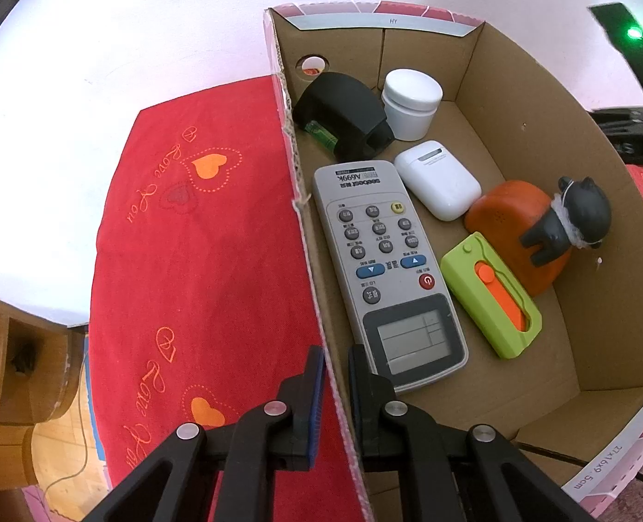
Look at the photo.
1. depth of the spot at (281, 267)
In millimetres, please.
201
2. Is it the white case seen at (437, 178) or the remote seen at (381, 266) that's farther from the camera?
white case
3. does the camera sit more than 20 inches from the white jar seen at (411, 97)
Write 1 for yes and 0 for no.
0
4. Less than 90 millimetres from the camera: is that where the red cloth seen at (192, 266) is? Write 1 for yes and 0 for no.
0
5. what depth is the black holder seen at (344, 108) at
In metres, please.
0.21
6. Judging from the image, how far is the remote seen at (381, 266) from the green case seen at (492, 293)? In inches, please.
3
